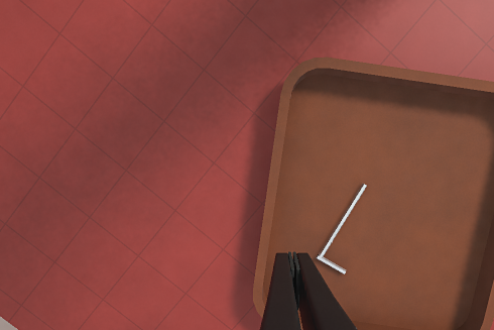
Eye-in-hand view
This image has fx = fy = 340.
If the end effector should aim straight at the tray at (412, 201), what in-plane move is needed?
Needs 104 millimeters right and 14 millimeters up to point at the tray.
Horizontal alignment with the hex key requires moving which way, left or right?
My answer: right.
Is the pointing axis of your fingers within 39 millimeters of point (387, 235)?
No
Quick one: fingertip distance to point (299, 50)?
Distance is 181 millimeters.
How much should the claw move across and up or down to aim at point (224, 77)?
Shift 46 millimeters left and 111 millimeters up.
